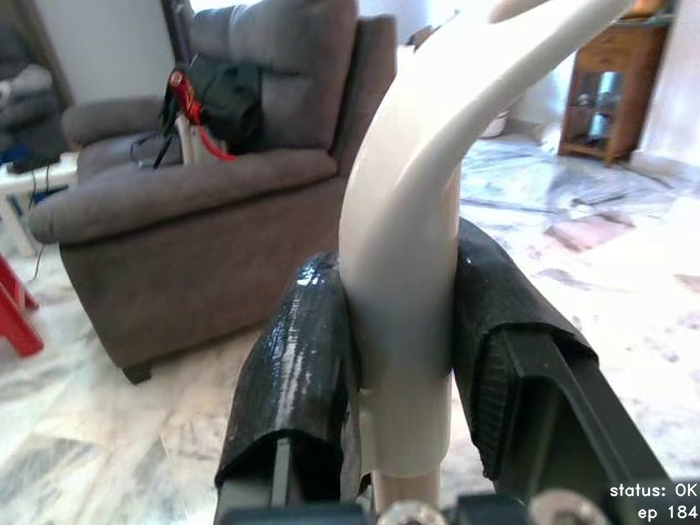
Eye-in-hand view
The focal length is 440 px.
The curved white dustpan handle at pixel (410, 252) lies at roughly 6.6 centimetres from the camera.
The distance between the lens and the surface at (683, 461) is 85.1 centimetres.
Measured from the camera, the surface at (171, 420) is 102.6 centimetres away.
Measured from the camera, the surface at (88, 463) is 95.1 centimetres away.
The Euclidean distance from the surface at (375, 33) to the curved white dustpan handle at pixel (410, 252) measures 108.7 centimetres.
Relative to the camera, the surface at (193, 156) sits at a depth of 111.2 centimetres.
